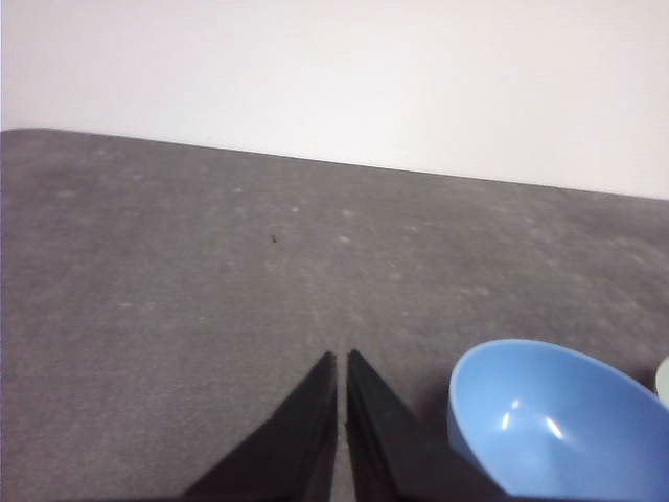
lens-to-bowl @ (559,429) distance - 31.0 cm
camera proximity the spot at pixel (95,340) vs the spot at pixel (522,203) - the spot at pixel (95,340)
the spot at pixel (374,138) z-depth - 73.3 cm
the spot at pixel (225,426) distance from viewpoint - 27.2 cm
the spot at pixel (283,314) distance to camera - 37.5 cm
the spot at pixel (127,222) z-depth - 45.7 cm
